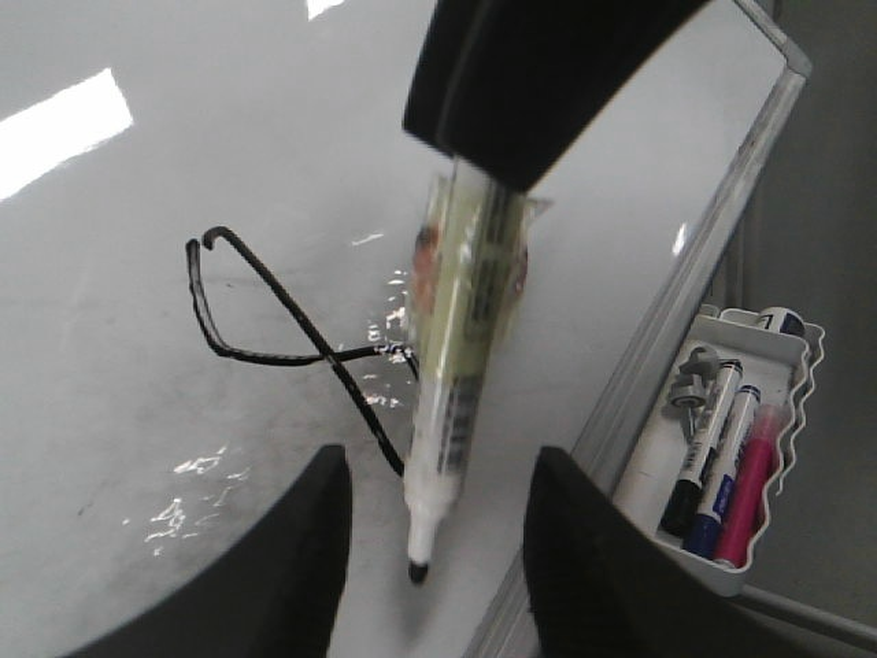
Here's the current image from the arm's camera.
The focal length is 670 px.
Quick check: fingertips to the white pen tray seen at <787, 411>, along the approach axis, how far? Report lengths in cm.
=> About 29.6 centimetres.
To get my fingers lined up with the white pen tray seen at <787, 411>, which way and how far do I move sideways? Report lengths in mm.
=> Right by 234 millimetres.
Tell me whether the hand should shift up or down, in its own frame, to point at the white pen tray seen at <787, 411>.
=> Down.
